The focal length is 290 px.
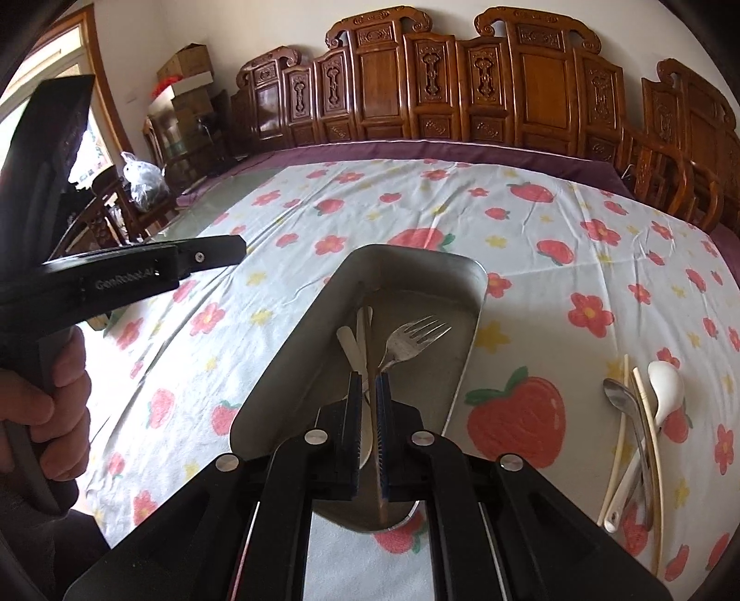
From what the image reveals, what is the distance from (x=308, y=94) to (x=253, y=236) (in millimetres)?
1193

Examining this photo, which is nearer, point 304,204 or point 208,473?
point 208,473

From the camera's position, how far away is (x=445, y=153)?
33.10 inches

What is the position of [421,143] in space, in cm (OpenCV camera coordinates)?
(20.6, -65.1, 95.2)

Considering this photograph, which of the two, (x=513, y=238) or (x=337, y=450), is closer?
(x=337, y=450)

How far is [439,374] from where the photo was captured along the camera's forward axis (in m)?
0.21

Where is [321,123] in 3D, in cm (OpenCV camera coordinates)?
(-23.4, -93.9, 118.0)

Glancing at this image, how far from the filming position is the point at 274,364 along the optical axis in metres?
0.18

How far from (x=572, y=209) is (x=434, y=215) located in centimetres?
22.7

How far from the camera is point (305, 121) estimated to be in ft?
3.97

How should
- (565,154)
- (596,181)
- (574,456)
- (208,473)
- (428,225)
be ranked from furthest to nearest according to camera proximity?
(565,154), (596,181), (428,225), (574,456), (208,473)

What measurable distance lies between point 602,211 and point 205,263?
527 mm

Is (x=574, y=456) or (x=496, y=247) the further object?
(x=496, y=247)

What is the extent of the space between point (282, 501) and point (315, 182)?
579mm

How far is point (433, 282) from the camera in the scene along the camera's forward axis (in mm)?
253

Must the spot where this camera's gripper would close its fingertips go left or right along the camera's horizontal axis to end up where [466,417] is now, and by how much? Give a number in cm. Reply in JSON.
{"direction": "right", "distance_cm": 6.9}

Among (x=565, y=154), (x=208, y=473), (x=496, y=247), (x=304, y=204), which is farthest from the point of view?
(x=565, y=154)

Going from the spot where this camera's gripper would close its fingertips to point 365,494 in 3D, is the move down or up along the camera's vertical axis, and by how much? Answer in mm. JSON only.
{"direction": "down", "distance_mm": 82}

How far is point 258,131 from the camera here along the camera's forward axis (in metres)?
1.37

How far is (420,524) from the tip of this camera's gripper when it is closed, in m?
0.10

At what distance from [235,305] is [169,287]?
23.4cm

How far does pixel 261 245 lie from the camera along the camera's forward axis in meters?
0.40

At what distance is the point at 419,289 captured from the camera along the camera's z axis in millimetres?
267

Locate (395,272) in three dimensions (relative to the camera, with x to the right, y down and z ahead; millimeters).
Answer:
(25, -36, 262)

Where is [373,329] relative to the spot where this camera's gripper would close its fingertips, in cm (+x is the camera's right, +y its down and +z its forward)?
(0.3, -2.1, 12.4)

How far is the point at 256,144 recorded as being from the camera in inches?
56.18

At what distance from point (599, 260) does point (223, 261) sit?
0.38 metres
